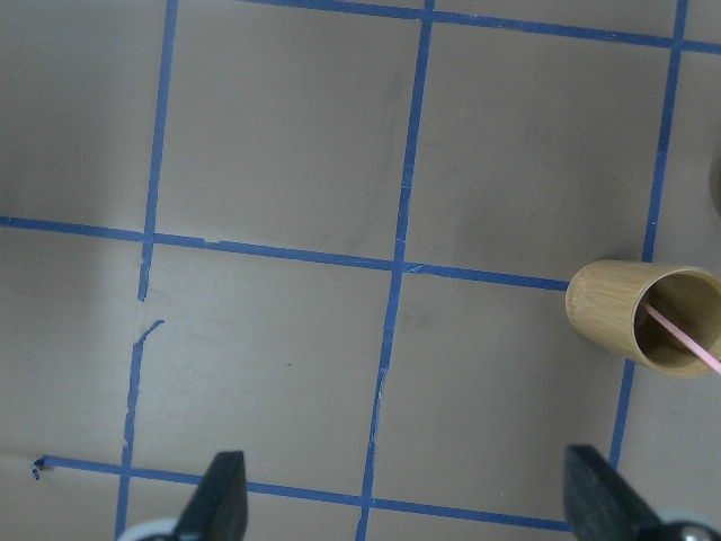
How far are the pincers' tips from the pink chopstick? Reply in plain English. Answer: The pink chopstick lies roughly 13.3 inches from the fingertips.
